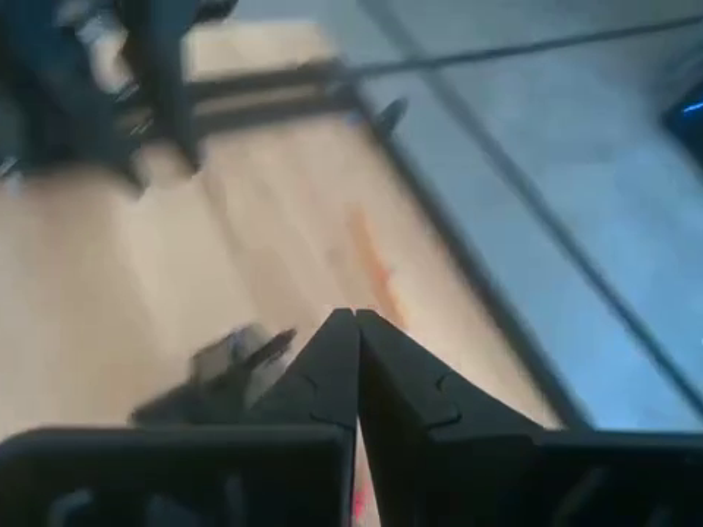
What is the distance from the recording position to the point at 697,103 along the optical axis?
252.6 centimetres

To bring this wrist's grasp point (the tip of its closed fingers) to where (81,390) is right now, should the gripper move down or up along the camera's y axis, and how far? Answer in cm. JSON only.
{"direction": "down", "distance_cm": 8.7}

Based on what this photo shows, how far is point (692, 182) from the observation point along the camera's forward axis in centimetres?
248.9

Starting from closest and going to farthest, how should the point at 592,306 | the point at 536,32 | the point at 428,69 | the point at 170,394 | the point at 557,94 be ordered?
the point at 170,394 < the point at 592,306 < the point at 428,69 < the point at 557,94 < the point at 536,32

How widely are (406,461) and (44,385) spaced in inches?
15.89

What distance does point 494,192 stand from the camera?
1.988m

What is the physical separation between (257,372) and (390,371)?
10.84 inches

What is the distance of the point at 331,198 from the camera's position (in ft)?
1.850

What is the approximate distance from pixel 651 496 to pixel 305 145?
0.584 m

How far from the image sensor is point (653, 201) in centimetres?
230.6

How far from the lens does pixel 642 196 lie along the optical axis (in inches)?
90.48

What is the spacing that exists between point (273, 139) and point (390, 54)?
1886 millimetres

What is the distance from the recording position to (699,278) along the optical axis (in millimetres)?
2128

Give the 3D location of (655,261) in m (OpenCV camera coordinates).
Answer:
(1.265, -0.009, 2.094)

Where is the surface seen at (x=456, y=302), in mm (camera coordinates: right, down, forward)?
(115, 43, 543)

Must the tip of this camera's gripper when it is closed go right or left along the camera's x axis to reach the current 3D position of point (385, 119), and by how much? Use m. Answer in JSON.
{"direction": "right", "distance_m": 0.043}

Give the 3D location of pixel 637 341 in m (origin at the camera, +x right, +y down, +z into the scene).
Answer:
(1.044, 0.287, 1.830)

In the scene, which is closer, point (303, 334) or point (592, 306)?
point (303, 334)

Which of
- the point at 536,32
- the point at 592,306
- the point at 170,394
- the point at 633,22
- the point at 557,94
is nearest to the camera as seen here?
the point at 170,394

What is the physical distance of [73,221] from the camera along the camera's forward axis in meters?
0.445

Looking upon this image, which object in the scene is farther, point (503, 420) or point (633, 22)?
point (633, 22)

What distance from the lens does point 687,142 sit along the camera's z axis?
8.520 ft

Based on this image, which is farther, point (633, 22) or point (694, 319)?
point (633, 22)

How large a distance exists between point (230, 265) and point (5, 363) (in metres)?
0.213

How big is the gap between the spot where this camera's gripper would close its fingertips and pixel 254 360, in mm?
240

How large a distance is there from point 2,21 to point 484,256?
174.9 centimetres

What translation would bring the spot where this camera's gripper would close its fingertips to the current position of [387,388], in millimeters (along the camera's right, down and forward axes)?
(5, 1, -37)
